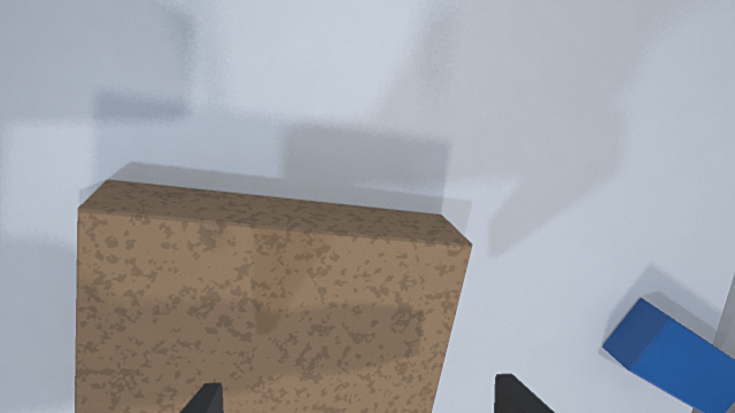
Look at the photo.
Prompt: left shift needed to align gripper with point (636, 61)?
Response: No

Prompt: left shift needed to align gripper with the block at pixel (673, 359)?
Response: No

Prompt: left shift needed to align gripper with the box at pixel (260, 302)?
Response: Yes

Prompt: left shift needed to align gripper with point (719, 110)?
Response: No

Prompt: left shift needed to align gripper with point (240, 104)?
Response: Yes

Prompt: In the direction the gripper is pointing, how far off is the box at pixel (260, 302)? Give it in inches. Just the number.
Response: 1.3

